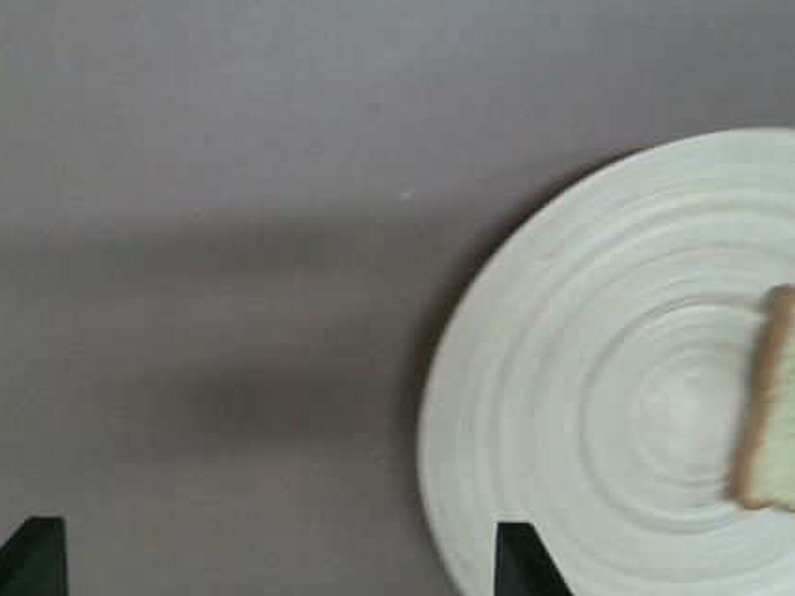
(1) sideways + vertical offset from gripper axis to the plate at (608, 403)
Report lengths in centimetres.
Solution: right by 15.3 cm / down by 2.9 cm
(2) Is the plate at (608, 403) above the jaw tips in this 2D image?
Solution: yes
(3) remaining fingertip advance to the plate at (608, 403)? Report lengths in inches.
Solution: 8.1 in
